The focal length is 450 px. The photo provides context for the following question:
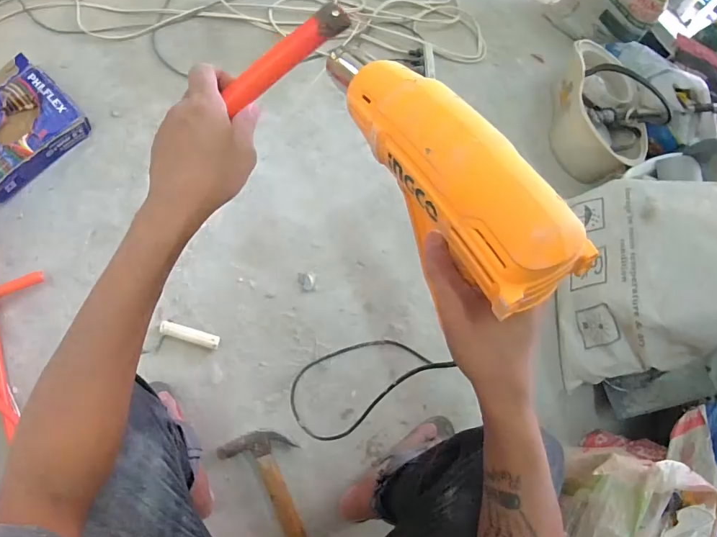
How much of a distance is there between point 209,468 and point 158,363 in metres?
0.21

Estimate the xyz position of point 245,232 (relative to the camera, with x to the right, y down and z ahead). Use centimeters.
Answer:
(-21.3, -7.1, 83.2)

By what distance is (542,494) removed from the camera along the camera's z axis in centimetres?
28.7

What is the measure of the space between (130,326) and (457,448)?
1.132 ft

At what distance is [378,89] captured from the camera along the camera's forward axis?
10.74 inches

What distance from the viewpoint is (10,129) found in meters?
0.71

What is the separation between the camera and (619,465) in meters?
0.46

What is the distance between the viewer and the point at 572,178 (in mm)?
1057

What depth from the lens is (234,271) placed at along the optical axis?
799mm

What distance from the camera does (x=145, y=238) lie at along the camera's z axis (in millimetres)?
276

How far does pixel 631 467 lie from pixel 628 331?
15.49 inches

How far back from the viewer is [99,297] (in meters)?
0.26

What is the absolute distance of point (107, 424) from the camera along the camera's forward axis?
262 mm

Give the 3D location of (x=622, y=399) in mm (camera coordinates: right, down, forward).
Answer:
(604, 245, 828)

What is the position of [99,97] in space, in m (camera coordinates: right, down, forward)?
(-0.550, -0.417, 0.833)
